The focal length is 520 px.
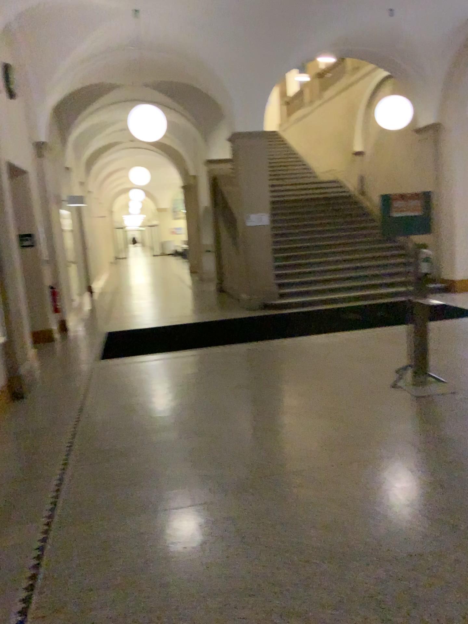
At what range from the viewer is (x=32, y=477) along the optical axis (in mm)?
3537

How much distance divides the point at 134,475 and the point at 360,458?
1533 millimetres

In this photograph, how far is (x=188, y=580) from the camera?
2.41 meters

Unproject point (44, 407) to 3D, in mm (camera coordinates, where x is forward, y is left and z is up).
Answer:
(4996, 1828, -986)

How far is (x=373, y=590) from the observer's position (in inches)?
89.4

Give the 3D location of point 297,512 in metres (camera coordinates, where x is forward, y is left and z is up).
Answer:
(2.91, -0.36, -1.16)

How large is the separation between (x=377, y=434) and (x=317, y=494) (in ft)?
3.25

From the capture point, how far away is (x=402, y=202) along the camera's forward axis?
16.4 feet

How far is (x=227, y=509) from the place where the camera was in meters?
2.99

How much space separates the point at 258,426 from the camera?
4.20 m

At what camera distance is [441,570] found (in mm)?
2373

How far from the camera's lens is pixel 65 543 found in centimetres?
276

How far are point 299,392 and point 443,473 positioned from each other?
6.11 feet

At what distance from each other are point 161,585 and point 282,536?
2.21 feet

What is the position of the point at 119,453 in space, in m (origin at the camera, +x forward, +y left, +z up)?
(3.83, 0.84, -1.10)

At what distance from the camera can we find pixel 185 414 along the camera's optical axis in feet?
15.1
